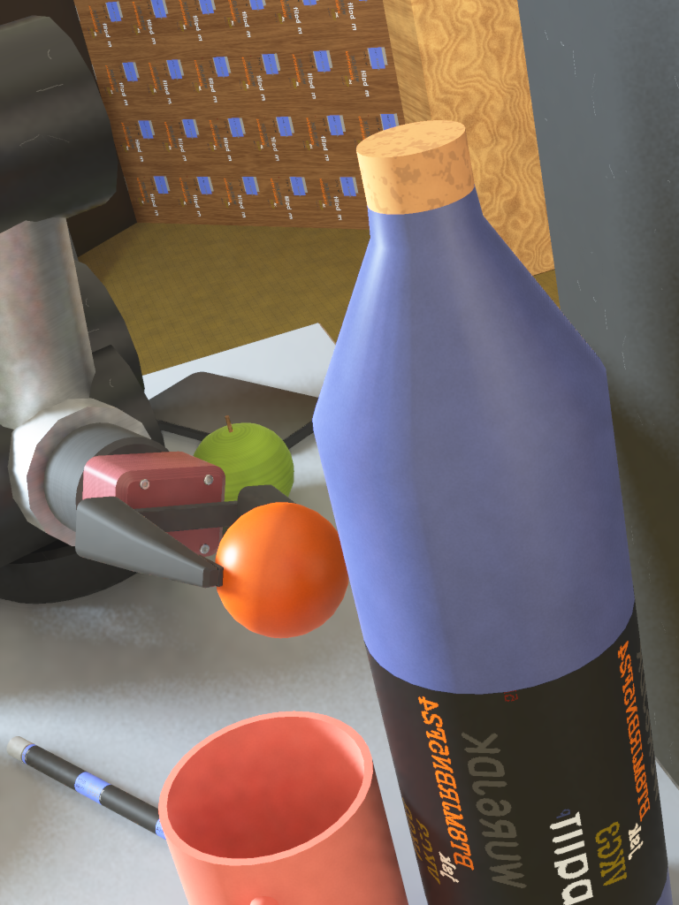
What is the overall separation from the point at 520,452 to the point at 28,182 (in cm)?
37.5

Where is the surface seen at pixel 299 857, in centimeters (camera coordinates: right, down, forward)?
(-1.3, 13.1, 44.7)

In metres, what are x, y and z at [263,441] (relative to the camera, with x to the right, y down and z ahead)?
(-0.045, -0.007, 0.816)

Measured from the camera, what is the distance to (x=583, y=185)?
3.365ft

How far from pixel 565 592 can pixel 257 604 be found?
7.44 inches

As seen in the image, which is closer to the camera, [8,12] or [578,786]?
[578,786]

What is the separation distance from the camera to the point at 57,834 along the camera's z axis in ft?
2.06

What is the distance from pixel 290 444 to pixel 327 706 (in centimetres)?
27.5

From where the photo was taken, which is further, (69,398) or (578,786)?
(69,398)

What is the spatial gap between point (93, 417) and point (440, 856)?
345mm

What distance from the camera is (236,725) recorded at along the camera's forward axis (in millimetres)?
510

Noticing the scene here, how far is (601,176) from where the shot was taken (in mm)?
989

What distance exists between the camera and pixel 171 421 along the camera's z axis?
38.17 inches

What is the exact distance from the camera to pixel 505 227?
3.35 meters

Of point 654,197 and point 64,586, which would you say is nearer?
point 64,586

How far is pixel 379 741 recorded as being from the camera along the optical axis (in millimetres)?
639

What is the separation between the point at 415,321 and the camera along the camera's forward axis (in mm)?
375
